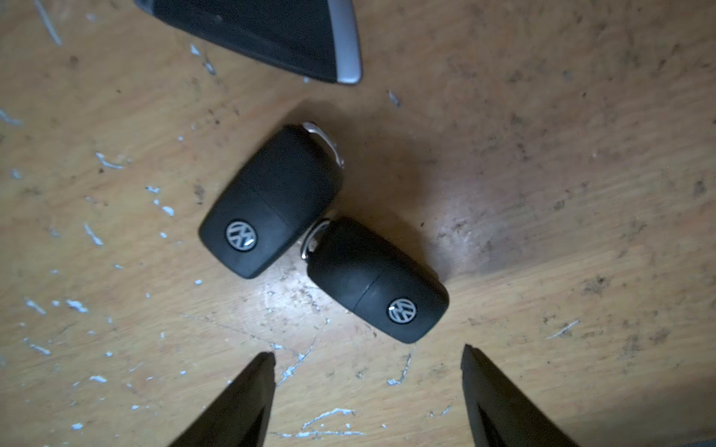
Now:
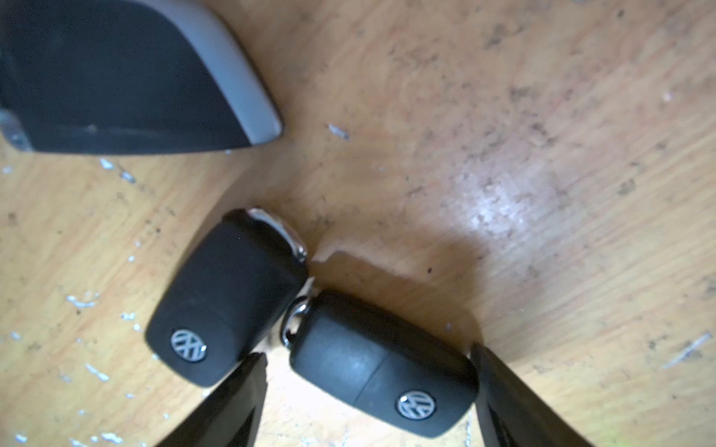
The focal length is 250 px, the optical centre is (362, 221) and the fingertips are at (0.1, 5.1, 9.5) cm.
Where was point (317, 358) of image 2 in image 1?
[332, 266]
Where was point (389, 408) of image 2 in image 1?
[382, 311]
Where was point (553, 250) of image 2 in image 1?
[506, 235]
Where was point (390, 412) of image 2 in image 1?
[381, 315]
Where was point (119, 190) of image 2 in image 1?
[196, 76]
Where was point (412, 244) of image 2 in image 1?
[416, 200]
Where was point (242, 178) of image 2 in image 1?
[308, 106]
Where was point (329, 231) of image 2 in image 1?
[359, 172]
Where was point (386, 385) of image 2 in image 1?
[382, 292]
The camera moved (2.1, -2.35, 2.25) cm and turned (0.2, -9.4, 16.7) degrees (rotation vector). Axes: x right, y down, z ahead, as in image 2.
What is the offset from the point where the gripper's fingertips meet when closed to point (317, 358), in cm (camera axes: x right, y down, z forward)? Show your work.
In image 1: (332, 266)
Lens distortion: small
With the camera's turn undone = (332, 266) rotated by (-0.2, 9.4, -16.7) degrees = (387, 268)
Shift in y = 268 − 358 = -90 px
Pixels from centre = 268 − 221 = 47 px
Depth = (focal length × move down − pixels from centre × move ahead) / shift = (250 × (-2.35) − 47 × 2.25) / (-90) = (-587.5 − 105.75) / (-90) = -693.25 / (-90) = 7.7 cm
Right of the camera ≈ -1.4 cm
Down from the camera ≈ 4.0 cm
From the fingertips = (right, down, depth) − fingertips = (-1.4, 4.0, 7.7) − (0.1, 5.1, 9.5) = (-1.5, -1.1, -1.8) cm
Between the fingers? maybe
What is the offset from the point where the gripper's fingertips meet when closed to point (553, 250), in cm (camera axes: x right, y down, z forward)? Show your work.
In image 1: (506, 235)
Lens distortion: small
With the camera's turn undone = (506, 235) rotated by (-0.2, 9.4, -16.7) degrees = (564, 184)
Shift in y = 184 − 250 = -66 px
Pixels from centre = 184 − 221 = -37 px
Depth = (focal length × move down − pixels from centre × move ahead) / shift = (250 × (-2.35) − (-37) × 2.25) / (-66) = (-587.5 − (-83.25)) / (-66) = -504.25 / (-66) = 7.6 cm
Right of the camera = (x − centre x) × depth / focal length = (553 − 362) × 7.6 / 250 = 5.8 cm
Down from the camera = (y − centre y) × depth / focal length = (250 − 221) × 7.6 / 250 = 0.9 cm
From the fingertips = (right, down, depth) − fingertips = (5.8, 0.9, 7.6) − (0.1, 5.1, 9.5) = (5.7, -4.2, -1.9) cm
Between the fingers? no
